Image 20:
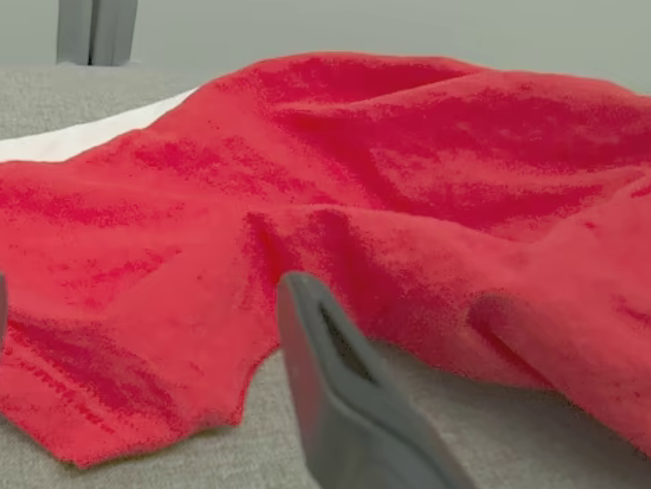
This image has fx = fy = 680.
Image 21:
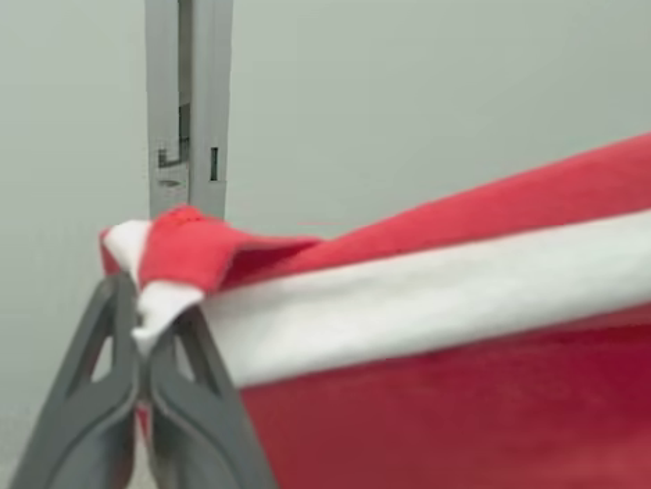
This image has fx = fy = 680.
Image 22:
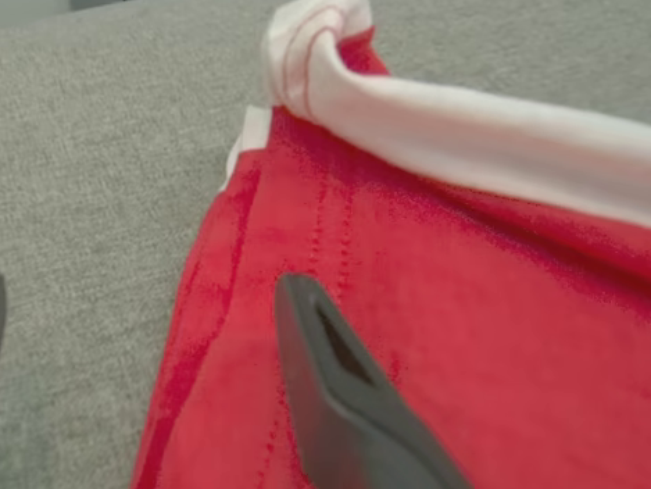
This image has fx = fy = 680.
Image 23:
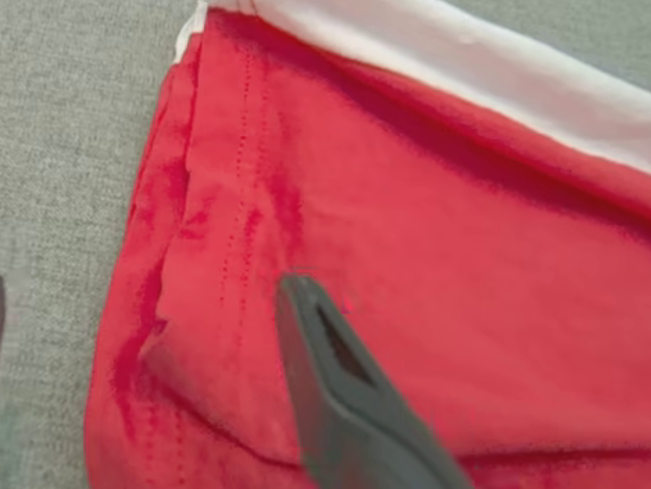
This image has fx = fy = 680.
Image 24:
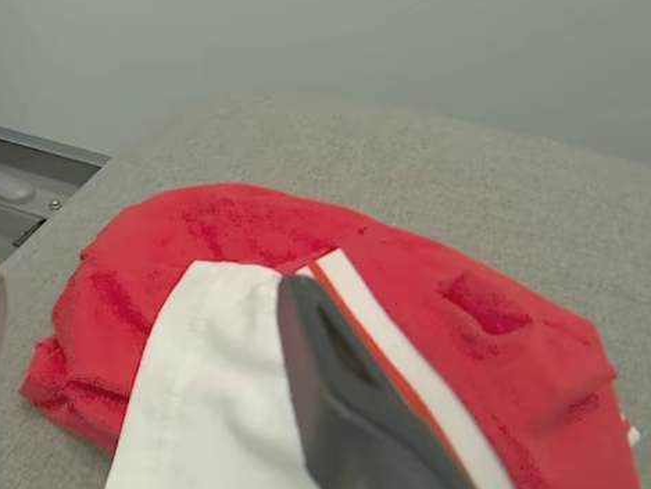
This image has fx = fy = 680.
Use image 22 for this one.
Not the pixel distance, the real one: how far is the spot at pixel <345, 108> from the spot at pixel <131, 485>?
approx. 75 millimetres

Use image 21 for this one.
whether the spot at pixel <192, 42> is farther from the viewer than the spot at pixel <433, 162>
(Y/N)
N

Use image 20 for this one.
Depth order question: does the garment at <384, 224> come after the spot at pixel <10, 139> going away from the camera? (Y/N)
N

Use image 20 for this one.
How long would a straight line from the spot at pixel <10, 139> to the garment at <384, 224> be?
approx. 158 millimetres

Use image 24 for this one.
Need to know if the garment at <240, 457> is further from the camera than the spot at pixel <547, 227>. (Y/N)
N

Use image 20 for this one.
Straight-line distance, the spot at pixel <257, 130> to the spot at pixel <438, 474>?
approx. 216 millimetres

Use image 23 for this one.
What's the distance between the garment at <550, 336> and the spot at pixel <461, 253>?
approx. 25 millimetres

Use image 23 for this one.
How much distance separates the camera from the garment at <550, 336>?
approx. 167 millimetres

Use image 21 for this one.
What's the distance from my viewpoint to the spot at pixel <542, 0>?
approx. 775 millimetres

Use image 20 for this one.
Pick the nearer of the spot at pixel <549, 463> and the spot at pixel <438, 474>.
the spot at pixel <438, 474>

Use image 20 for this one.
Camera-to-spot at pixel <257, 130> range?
approx. 277 millimetres

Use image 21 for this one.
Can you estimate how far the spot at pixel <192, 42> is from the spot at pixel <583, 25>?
approx. 422 millimetres

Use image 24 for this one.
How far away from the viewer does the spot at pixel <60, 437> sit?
approx. 226 millimetres

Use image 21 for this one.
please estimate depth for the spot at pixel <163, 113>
approx. 626 millimetres

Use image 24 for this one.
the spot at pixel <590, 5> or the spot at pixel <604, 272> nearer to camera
the spot at pixel <604, 272>

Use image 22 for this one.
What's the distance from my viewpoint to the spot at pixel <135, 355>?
approx. 116 millimetres

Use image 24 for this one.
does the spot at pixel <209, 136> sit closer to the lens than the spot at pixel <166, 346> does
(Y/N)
N

